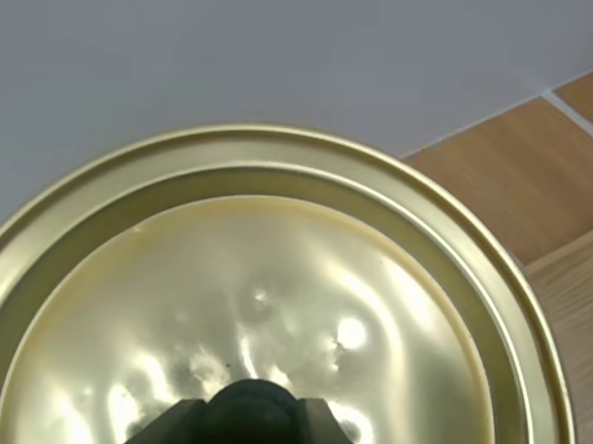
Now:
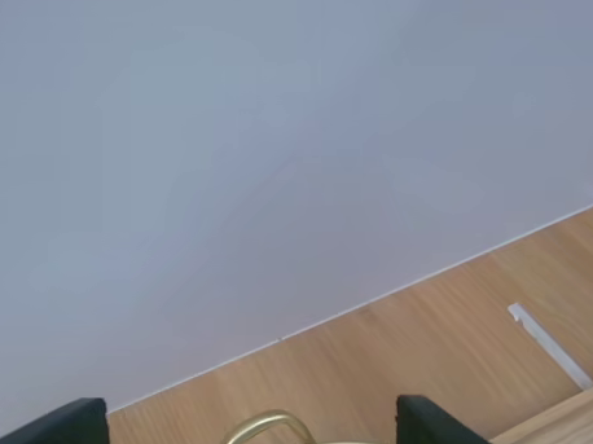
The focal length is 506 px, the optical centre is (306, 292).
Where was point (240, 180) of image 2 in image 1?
[152, 54]
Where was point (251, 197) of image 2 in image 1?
[168, 75]
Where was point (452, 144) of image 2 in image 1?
[382, 20]
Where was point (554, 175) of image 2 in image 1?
[493, 60]
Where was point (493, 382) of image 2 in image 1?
hidden
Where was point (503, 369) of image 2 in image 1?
hidden
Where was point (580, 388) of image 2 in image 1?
hidden
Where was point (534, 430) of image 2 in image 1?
hidden
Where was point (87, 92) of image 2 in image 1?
out of view
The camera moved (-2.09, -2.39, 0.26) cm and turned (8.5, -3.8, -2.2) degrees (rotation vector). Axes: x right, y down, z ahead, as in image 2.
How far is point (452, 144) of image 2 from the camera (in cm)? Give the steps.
In image 1: (382, 20)
Lens distortion: small
With the camera's turn undone = (382, 20) rotated by (-8.5, 3.8, 2.2) degrees = (419, 111)
Parallax in x = 419 - 452 = -33 px
Pixels from centre = 419 - 306 = 113 px
Depth = (focal length * move right - pixels from centre * move ahead) / parallax = (506 * (-2.09) - 113 * 0.26) / (-33) = (-1057.54 - 29.38) / (-33) = -1086.92 / (-33) = 32.9 cm
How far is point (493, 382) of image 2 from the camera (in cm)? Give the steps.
In image 1: hidden, so can't triangulate
Estimated depth ≈ 38.1 cm
